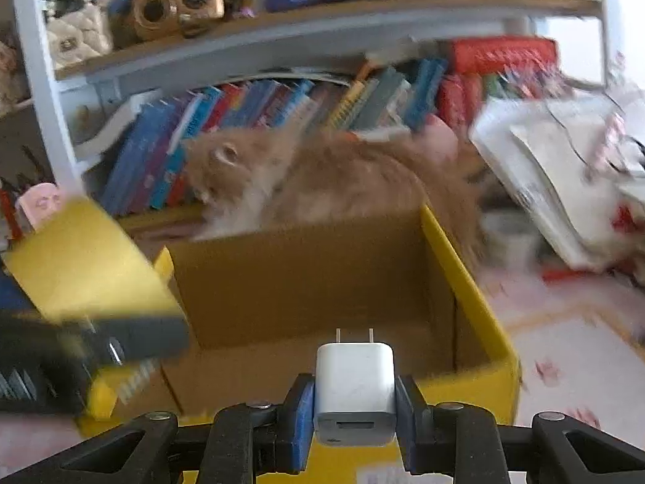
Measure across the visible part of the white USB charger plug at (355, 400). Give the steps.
True size: about 3.1 cm
Edge pixels: (355, 342), (355, 446)
Size in the image = 446 - 342 = 104 px
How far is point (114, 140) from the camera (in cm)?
66.3
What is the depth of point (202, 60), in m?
0.792
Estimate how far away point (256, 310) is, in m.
0.420
